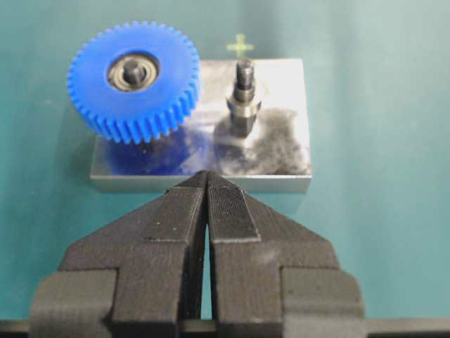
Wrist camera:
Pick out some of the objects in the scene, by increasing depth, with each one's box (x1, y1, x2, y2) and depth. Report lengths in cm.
1. blue plastic gear: [68, 22, 200, 144]; 25.5 cm
2. silver metal block: [91, 59, 312, 192]; 30.1 cm

